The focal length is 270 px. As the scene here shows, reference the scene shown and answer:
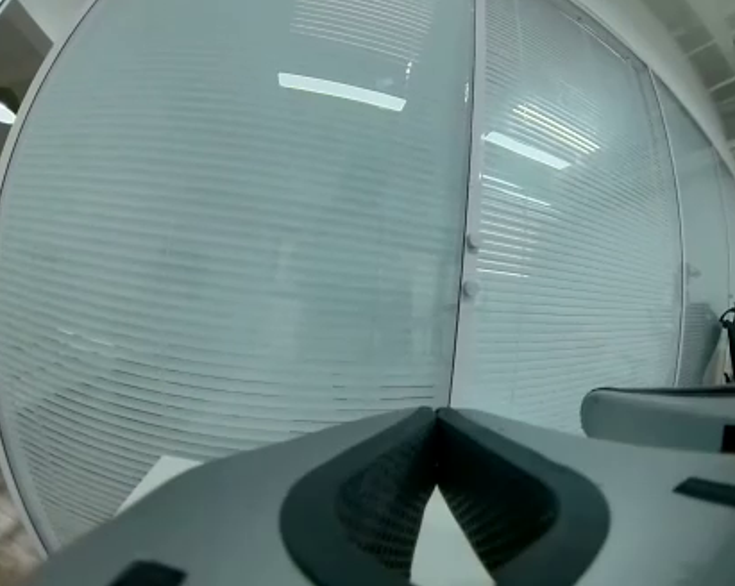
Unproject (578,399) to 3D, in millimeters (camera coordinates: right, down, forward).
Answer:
(524, 292, 539)

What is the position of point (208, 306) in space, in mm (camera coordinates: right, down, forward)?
(-262, 24, 434)

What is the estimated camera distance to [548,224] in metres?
0.512

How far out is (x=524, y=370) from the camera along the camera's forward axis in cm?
51.1

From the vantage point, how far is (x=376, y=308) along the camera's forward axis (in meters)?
0.475

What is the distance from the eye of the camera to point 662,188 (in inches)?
23.70

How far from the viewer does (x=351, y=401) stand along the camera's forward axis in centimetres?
47.0

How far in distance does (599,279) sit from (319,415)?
2.414 ft

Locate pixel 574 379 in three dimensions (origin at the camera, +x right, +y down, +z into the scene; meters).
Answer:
(0.503, 0.232, 0.534)

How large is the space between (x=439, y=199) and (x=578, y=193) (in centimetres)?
41.0

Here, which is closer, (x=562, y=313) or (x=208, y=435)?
(x=208, y=435)

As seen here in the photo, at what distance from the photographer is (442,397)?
49.1cm

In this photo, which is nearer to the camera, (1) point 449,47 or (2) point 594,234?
(1) point 449,47

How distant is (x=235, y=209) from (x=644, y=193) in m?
1.181

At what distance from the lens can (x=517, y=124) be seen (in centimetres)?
49.6

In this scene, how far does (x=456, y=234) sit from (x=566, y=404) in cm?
51.0

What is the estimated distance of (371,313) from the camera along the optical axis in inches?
18.64

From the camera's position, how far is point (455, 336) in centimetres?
47.9

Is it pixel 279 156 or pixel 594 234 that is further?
pixel 594 234

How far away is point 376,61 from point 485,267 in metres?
0.486

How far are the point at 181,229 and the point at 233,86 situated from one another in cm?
27.7
